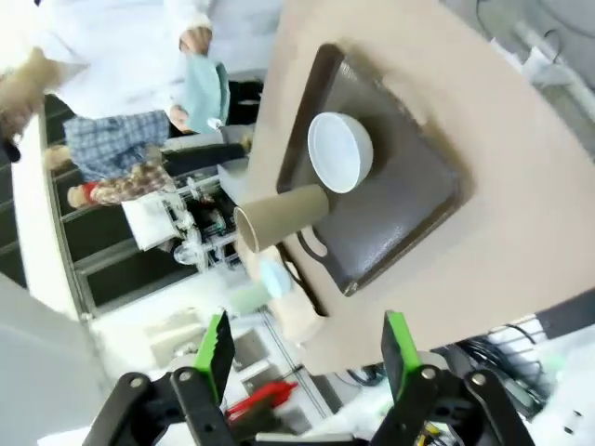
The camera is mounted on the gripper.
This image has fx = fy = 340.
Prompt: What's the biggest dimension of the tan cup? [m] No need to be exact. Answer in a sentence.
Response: I make the tan cup about 0.18 meters.

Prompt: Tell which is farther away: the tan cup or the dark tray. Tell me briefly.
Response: Looks like the tan cup.

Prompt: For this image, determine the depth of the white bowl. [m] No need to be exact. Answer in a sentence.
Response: The camera is 0.50 meters from the white bowl.

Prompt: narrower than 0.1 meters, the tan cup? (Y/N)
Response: Y

